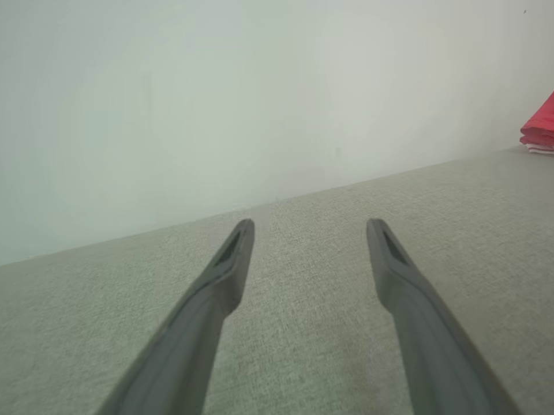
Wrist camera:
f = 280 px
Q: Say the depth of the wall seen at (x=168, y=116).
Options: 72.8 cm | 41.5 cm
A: 41.5 cm
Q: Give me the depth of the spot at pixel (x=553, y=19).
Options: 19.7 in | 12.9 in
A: 19.7 in
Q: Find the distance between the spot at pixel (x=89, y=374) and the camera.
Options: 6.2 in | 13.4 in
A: 6.2 in
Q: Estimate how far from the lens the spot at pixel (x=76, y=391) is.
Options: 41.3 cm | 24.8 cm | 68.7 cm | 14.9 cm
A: 14.9 cm
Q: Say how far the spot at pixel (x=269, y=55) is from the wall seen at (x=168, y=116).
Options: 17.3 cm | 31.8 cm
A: 17.3 cm
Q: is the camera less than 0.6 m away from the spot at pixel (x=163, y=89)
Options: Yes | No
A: Yes
